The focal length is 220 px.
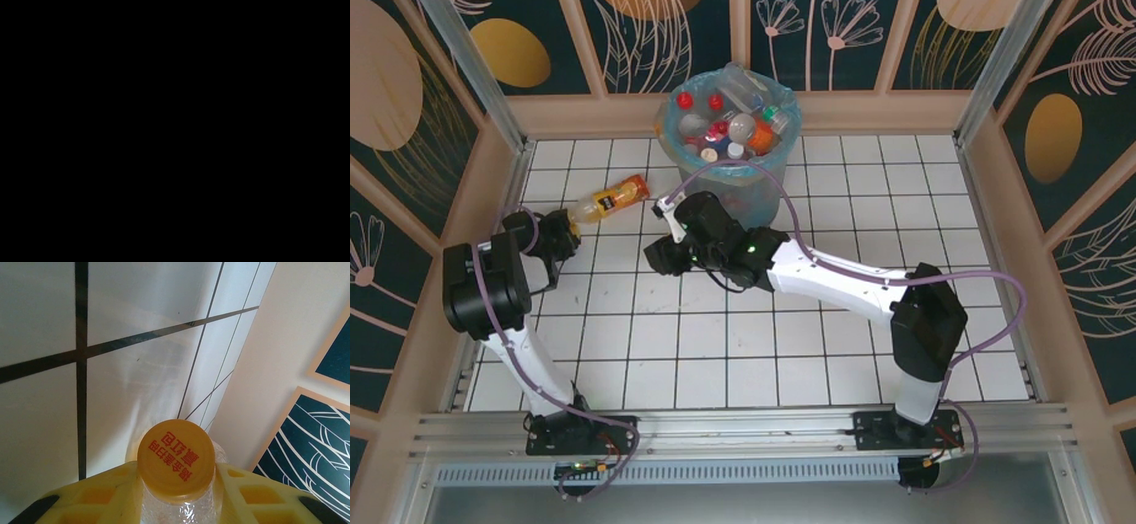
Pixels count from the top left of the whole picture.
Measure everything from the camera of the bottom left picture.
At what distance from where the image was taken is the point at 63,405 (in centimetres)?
6.7

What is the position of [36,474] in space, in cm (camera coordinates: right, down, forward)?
(-4.5, 2.6, 6.9)

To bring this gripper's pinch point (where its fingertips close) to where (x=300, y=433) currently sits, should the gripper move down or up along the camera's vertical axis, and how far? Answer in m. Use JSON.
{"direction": "down", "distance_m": 0.036}

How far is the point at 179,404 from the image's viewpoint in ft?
0.572

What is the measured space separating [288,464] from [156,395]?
39.2 cm

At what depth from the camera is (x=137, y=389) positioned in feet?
0.341

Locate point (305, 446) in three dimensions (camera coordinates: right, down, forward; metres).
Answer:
(0.236, 0.094, 0.385)

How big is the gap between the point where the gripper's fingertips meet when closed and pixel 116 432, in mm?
35

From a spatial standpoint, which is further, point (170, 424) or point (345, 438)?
point (345, 438)

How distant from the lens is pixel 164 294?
0.089 m

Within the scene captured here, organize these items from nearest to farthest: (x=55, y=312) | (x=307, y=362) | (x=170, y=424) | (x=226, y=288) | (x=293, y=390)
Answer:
1. (x=55, y=312)
2. (x=170, y=424)
3. (x=226, y=288)
4. (x=307, y=362)
5. (x=293, y=390)

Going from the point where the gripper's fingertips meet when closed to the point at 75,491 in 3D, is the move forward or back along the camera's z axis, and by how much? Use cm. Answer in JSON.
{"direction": "back", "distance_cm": 2.7}

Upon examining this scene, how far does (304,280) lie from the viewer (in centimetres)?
29.6

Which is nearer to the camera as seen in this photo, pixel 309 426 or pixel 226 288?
pixel 226 288

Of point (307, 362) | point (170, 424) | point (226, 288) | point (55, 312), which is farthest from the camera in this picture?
point (307, 362)

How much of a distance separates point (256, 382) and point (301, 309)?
0.431 feet

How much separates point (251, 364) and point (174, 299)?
306mm

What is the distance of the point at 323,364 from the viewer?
0.324 meters

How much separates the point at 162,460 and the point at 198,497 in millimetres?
19

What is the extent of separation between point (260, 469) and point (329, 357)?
254 millimetres

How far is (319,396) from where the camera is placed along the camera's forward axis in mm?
344

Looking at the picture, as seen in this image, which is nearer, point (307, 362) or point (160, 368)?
point (160, 368)

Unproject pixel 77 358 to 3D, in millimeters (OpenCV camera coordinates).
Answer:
(-29, -11, 64)

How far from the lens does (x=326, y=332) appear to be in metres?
0.308

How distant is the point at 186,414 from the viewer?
8.18 inches

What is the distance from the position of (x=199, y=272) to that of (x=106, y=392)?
0.076 metres

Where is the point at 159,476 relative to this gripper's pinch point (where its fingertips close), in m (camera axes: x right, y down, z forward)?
(-0.007, -0.002, -0.011)
